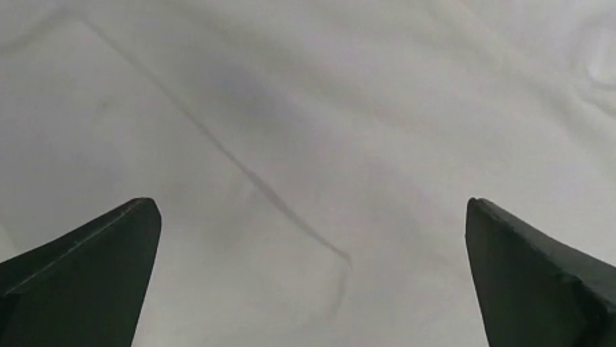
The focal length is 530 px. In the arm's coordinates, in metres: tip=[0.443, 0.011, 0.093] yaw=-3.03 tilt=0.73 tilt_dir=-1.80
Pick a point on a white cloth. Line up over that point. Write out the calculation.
White cloth: pixel (232, 8)
Spot straight below the gripper: (262, 150)
Error right in the image: about -0.012 m
Error up in the image: about 0.059 m
Image right, in the arm's axes = (cos(yaw), sin(yaw)) = (cos(-3.03), sin(-3.03)) = (-0.994, -0.111)
Image up, in the arm's axes = (-sin(yaw), cos(yaw)) = (0.111, -0.994)
Move = error right * image right + error up * image up = -0.012 * (-0.994, -0.111) + 0.059 * (0.111, -0.994) = (0.018, -0.057) m
New position = tip + move = (0.443, 0.011) + (0.018, -0.057) = (0.461, -0.046) m
Length of the move = sqrt(0.018^2 + (-0.057)^2) = 0.060 m
Lined up already (within 0.02 m)? 0.060 >= 0.02, so no
